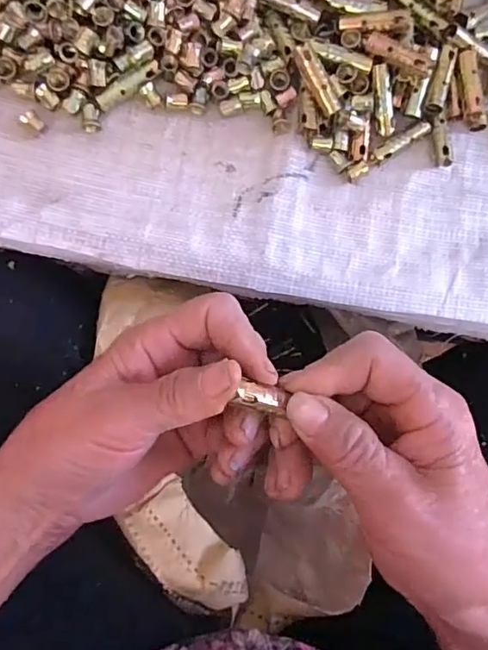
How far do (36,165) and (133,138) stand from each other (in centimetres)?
5.5

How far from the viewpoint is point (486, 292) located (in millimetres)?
300

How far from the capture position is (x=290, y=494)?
0.727 feet

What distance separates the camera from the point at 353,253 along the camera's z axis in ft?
0.994

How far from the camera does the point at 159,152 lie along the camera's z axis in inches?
11.81

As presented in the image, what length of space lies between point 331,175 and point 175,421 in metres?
0.180

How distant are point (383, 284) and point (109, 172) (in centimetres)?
17.2

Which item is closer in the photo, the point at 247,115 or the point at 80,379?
the point at 80,379

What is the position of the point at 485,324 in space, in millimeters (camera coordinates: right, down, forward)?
(147, 0, 303)

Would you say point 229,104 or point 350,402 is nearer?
point 350,402

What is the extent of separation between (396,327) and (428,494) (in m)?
0.214

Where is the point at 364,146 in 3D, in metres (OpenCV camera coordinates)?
(0.072, -0.107, 0.299)

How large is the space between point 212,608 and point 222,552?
0.142 feet

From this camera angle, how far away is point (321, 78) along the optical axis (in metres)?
0.280

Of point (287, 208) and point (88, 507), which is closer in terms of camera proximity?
point (88, 507)

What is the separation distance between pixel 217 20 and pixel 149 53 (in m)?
0.043

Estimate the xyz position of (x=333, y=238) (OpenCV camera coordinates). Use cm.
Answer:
(5.4, -5.2, 30.3)

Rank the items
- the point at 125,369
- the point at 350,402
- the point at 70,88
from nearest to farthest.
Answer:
the point at 350,402 → the point at 125,369 → the point at 70,88

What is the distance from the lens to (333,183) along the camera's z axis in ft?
1.001

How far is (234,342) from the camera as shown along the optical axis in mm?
218

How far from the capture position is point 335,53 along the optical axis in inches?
11.24

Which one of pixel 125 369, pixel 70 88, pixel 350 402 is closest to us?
pixel 350 402

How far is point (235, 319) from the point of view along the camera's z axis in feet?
0.732
